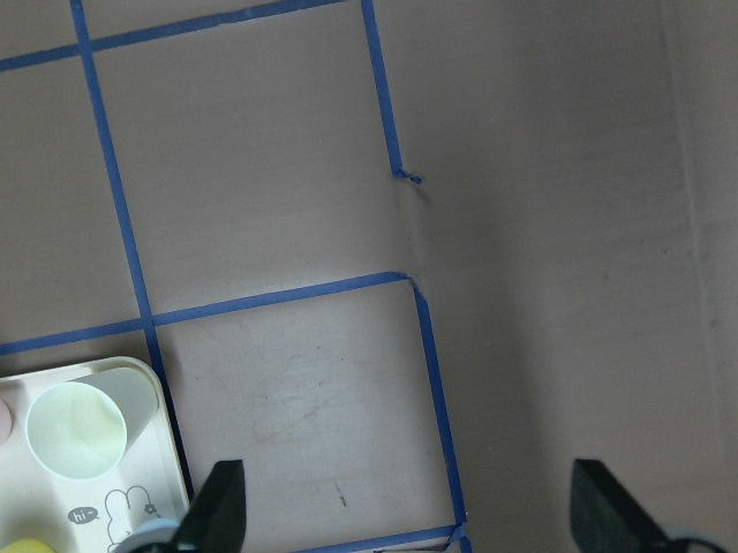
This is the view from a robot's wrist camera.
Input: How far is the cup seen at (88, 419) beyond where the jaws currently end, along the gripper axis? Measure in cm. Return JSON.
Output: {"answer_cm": 27.3}
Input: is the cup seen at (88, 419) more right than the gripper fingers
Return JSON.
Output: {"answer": false}
